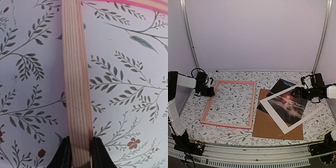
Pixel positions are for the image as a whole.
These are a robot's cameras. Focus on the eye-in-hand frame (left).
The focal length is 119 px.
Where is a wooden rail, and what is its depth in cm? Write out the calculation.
Pixel: (75, 69)
Edge pixels: (64, 84), (88, 82)
Apparent span = sqrt((88 - 64)**2 + (84 - 82)**2) = 24 px
True span ~ 2.1 cm
Distance = focal length * true span / apparent span = 119 * 2.1 / 24 = 10.4 cm
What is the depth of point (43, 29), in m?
0.11
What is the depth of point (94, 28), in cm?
11.4
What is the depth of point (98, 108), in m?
0.10
